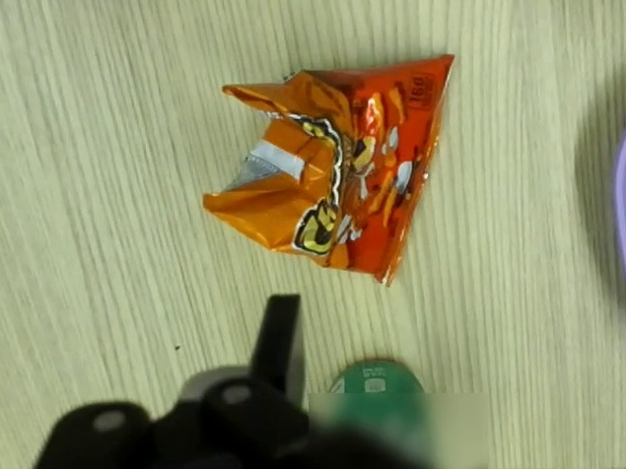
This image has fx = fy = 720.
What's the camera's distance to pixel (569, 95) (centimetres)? 35.5 centimetres or so.
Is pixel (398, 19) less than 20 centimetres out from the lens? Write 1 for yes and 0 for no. 0
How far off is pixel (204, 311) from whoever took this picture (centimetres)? Approximately 39.4 centimetres.
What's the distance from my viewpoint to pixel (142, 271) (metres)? Close to 0.387 metres.
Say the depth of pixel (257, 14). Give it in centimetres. 34.6 centimetres.
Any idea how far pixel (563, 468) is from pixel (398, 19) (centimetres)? 28.1 centimetres or so.
